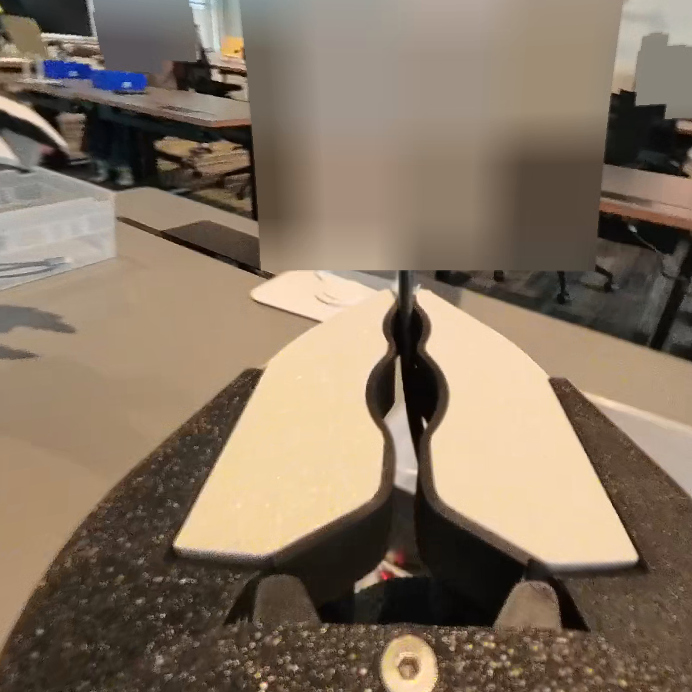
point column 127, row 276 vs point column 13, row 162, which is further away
point column 127, row 276
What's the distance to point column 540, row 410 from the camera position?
8.6 centimeters
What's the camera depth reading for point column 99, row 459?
44.4 centimeters
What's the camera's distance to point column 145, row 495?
7.6 centimeters
